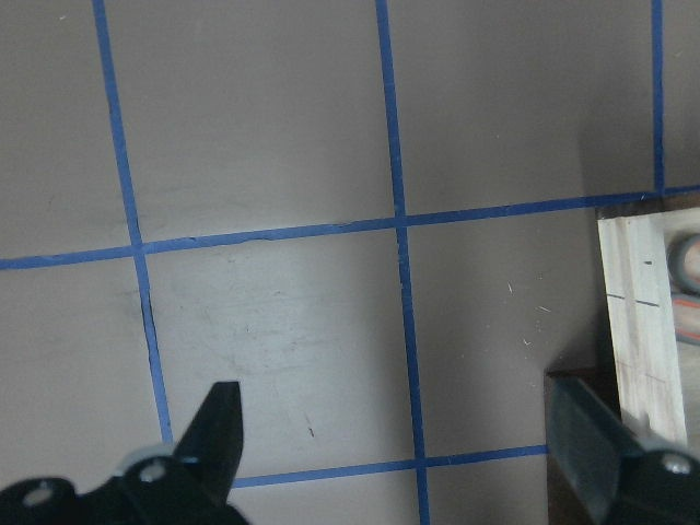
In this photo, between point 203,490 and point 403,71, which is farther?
point 403,71

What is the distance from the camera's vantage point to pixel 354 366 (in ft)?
1.566

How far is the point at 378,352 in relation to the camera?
0.477 m

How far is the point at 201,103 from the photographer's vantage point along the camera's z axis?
0.464m

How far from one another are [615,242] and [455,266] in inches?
5.77

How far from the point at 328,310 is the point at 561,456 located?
0.354 metres

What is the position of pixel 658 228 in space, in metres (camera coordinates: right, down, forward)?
(0.192, -0.021, 0.318)

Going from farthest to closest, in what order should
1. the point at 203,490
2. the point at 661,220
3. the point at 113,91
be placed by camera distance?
the point at 113,91, the point at 661,220, the point at 203,490

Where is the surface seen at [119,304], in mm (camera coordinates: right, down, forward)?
(-219, 40, 471)

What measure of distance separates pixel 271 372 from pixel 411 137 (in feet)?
0.836

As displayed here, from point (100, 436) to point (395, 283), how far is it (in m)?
0.315

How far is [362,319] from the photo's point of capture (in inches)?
18.68

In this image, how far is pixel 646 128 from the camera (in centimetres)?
46.6

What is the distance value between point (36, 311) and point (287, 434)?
0.261 m

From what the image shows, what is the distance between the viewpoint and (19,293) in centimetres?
46.8

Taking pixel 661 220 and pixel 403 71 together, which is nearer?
pixel 661 220

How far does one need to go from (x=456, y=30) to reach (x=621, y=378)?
33.2 cm

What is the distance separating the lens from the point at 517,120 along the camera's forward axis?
18.30 inches

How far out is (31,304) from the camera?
18.48 inches

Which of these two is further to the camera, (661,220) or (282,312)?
(282,312)

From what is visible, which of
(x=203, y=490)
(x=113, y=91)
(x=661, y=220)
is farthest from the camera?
(x=113, y=91)

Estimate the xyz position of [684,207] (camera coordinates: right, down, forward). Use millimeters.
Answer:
(209, -34, 319)

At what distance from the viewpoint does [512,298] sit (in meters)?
0.475
